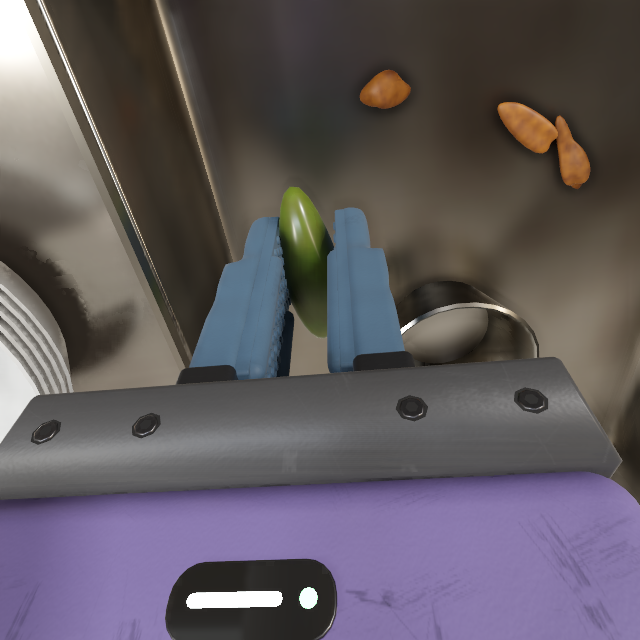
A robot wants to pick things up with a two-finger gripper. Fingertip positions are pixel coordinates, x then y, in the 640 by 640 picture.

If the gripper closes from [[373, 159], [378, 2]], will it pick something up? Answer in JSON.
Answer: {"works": true}

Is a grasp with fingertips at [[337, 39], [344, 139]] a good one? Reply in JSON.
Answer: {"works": false, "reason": "misses"}

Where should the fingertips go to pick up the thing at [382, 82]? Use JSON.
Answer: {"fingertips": [[382, 133], [389, 37]]}

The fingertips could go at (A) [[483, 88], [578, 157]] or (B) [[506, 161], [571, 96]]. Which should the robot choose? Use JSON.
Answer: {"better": "B", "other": "finger_hits_object"}

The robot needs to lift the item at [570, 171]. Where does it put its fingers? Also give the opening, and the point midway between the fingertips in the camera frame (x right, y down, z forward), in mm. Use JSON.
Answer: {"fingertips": [[490, 180], [603, 95]], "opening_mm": 52, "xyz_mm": [101, -81, 179]}

